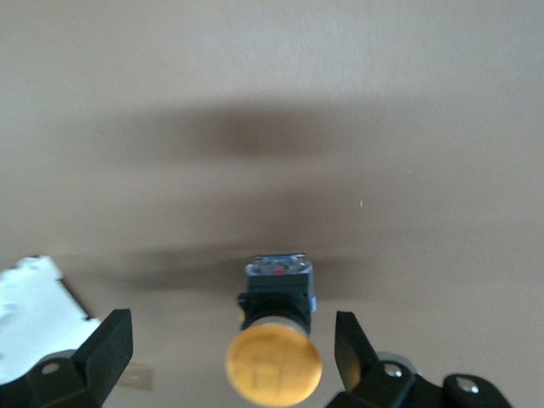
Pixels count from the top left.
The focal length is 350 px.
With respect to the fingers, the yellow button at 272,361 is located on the right.
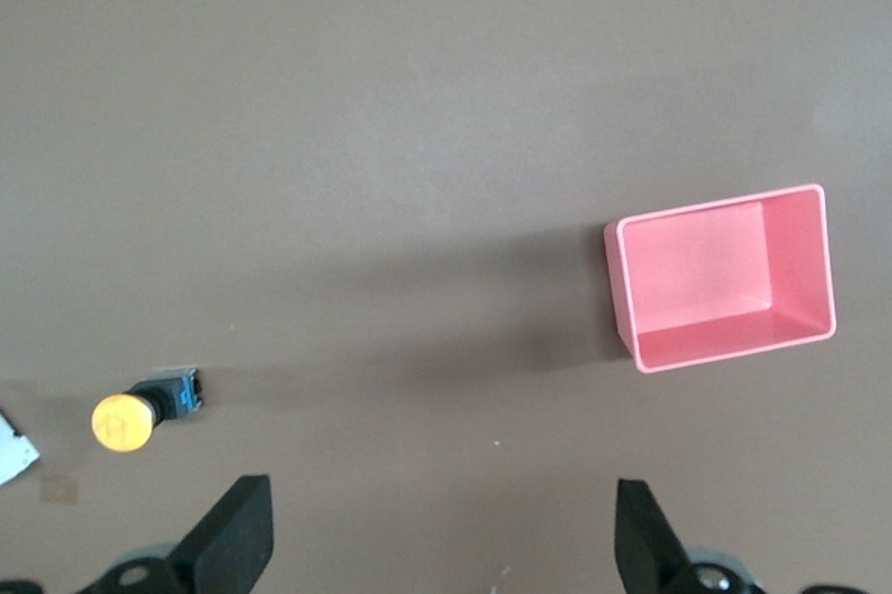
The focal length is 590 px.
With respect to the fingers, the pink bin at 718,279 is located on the right.
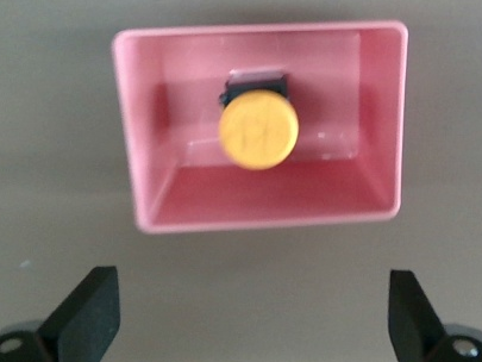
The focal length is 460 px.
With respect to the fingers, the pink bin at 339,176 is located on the right.
